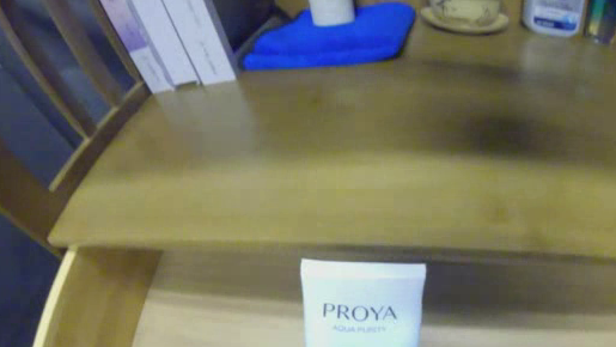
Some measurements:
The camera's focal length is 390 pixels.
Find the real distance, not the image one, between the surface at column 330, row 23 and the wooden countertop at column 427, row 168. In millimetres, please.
Roughly 252 millimetres
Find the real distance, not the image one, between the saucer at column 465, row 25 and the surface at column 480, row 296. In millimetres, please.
Roughly 292 millimetres
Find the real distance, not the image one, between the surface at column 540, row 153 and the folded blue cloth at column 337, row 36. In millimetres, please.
Roughly 223 millimetres
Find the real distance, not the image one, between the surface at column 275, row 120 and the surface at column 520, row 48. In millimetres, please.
Roughly 248 millimetres
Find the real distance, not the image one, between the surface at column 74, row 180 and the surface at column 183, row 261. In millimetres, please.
Roughly 140 millimetres
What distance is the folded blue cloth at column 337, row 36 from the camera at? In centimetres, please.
Roughly 34.5 centimetres
